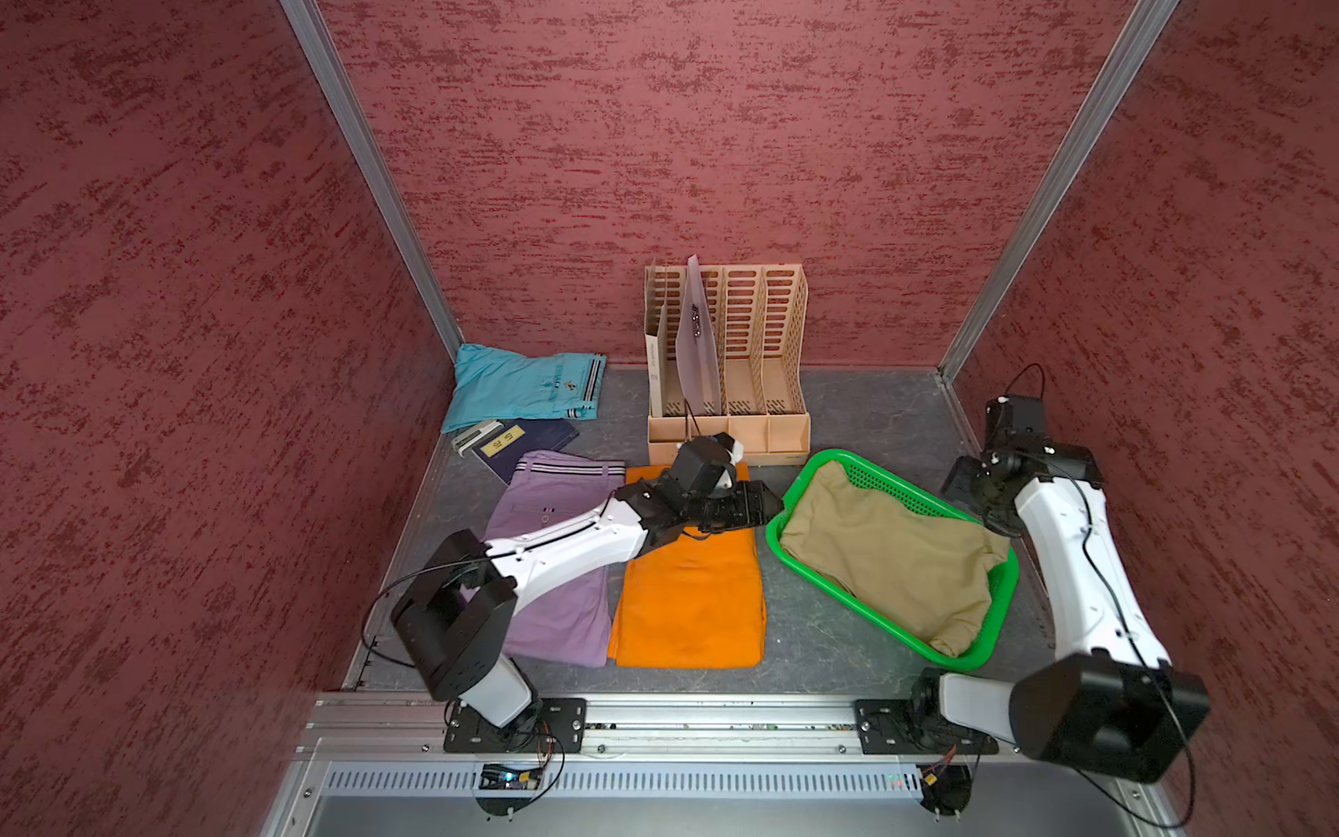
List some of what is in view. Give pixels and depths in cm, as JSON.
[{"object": "dark blue book", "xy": [502, 455], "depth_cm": 105.3}, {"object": "lilac paper folder", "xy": [699, 371], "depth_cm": 120.1}, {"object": "folded teal shirt", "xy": [492, 385], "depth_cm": 115.5}, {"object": "cardboard sheet in organizer", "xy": [655, 344], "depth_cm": 86.4}]
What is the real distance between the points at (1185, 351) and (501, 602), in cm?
90.3
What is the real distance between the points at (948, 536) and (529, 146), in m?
0.997
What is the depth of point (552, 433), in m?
1.091
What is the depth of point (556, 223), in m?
0.972
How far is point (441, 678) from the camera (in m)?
0.431
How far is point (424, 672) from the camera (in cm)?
44.1
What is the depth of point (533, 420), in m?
1.108
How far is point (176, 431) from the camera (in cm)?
55.4
